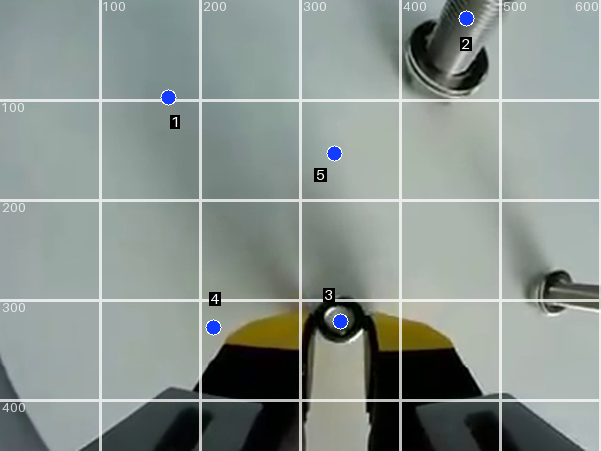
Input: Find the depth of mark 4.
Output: approximately 5.3 inches
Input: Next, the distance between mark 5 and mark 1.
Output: approximately 3.2 inches
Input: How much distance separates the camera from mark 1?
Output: approximately 5.6 inches
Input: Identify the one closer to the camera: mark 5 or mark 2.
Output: mark 2
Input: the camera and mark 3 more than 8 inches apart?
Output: no
